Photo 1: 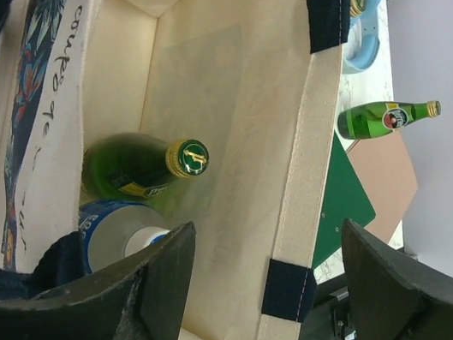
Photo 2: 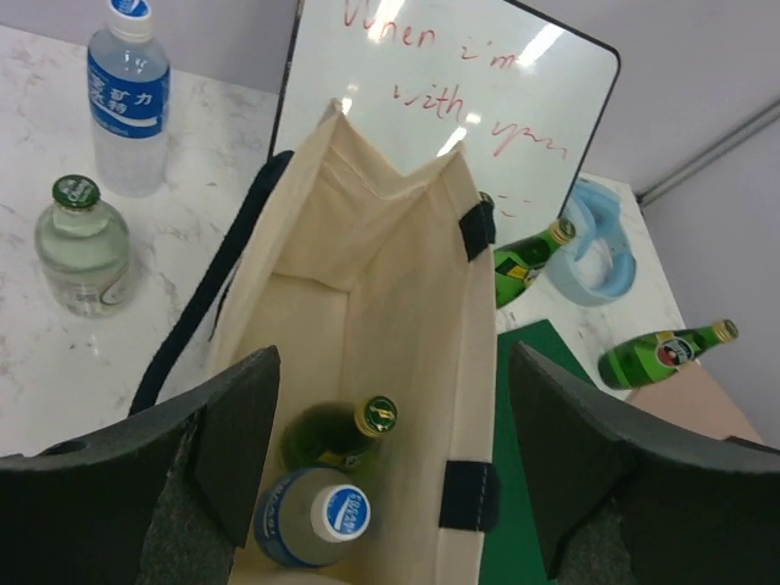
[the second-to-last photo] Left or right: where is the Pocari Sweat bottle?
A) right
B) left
B
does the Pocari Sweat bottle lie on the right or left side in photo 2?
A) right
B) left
B
